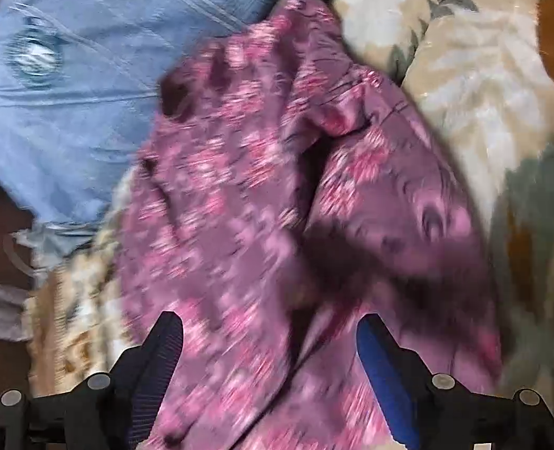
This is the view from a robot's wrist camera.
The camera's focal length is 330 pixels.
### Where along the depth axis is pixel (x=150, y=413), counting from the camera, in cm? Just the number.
7

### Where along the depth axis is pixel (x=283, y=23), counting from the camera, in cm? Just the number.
24

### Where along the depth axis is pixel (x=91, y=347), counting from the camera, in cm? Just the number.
51

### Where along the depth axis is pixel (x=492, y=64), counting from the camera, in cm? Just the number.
12

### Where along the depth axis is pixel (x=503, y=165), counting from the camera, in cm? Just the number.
12

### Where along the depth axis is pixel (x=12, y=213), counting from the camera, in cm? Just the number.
76

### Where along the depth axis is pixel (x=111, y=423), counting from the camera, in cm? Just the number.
6

